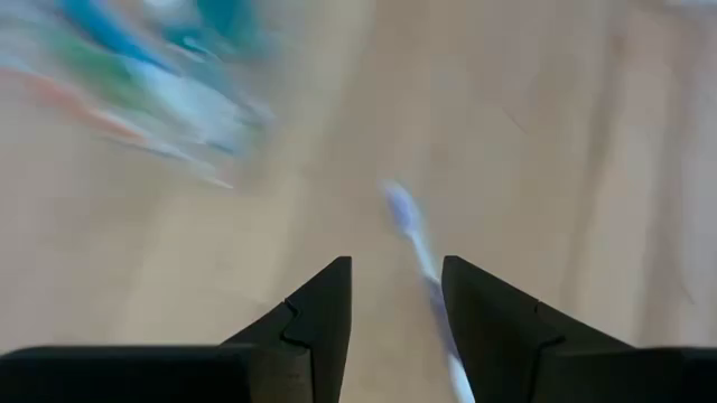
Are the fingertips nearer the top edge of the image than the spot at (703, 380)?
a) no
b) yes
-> b) yes
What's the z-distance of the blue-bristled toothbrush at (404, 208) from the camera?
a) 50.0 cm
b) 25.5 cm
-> b) 25.5 cm
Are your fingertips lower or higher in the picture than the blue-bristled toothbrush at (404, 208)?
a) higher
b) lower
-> b) lower
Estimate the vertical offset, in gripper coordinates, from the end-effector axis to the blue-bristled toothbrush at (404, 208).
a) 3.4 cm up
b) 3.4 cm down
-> b) 3.4 cm down
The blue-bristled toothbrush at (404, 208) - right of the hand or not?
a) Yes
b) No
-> a) Yes
